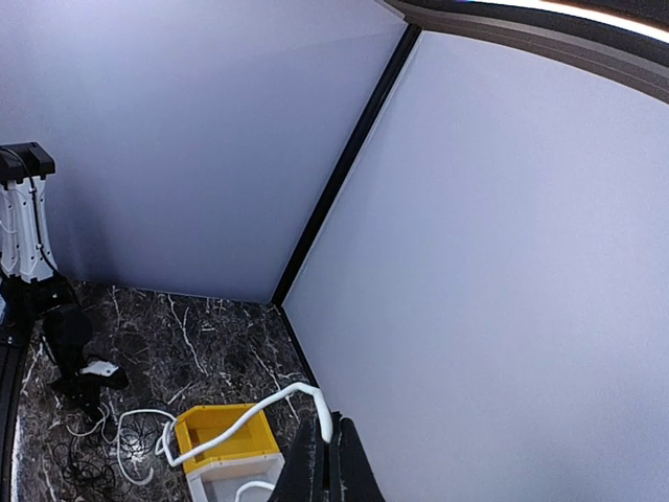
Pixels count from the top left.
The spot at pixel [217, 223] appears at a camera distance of 94.9 centimeters.
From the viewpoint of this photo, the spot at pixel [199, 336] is 87.3 centimeters away.
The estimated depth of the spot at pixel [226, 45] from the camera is 69.2 centimeters.
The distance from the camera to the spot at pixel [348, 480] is 6.5 centimeters.
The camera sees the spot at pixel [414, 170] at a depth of 77.6 centimeters.
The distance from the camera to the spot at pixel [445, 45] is 73.6 centimeters.
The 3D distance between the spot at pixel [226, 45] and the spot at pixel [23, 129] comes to 51.4 centimeters.
